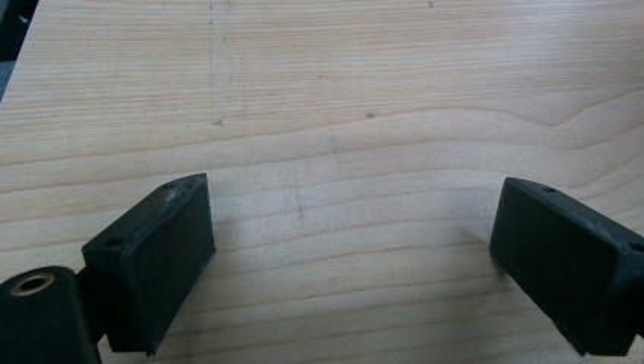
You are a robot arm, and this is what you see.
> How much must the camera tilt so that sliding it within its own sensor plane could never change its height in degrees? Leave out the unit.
25
